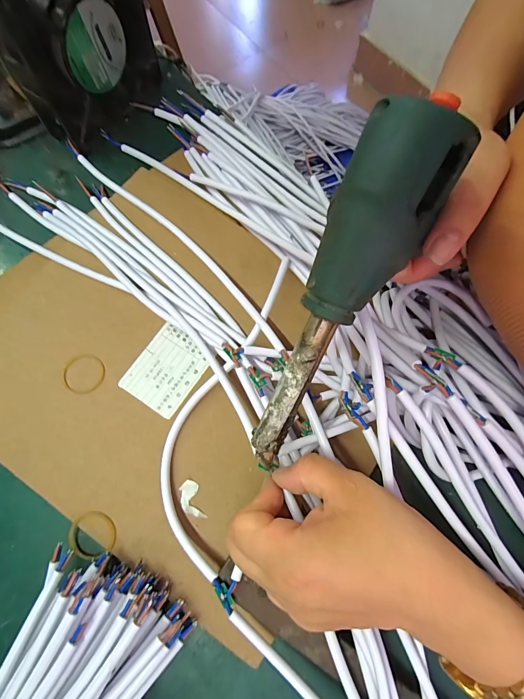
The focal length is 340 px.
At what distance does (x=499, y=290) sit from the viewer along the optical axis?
18.8cm

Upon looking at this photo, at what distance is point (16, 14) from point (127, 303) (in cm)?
19.3

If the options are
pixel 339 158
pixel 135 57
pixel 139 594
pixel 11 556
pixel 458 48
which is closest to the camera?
pixel 139 594

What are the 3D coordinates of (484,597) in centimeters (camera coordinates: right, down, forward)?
(10.2, 11.4, 15.1)

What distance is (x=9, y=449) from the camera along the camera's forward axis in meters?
0.25

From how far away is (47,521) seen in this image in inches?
9.28

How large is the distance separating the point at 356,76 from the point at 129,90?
1.50 m

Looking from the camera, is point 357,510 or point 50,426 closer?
point 357,510

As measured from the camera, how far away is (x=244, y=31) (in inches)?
64.11

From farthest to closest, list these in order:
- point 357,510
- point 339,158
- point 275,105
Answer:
point 339,158
point 275,105
point 357,510

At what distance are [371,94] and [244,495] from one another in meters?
1.74

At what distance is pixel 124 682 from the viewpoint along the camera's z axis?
181 millimetres

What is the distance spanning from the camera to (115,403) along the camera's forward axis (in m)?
0.26

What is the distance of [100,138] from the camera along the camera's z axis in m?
0.34

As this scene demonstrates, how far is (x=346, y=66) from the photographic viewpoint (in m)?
1.62

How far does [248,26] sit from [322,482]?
1.99 meters

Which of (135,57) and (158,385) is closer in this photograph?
(158,385)

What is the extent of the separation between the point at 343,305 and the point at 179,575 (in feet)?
0.67

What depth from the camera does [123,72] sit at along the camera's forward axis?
1.090 ft

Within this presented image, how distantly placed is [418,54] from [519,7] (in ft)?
4.42

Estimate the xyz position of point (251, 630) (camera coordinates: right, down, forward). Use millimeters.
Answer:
(-6, 170, 198)

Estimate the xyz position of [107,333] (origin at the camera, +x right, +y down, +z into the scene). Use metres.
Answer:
(-0.124, -0.012, 0.279)

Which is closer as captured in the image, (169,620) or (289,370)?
(289,370)
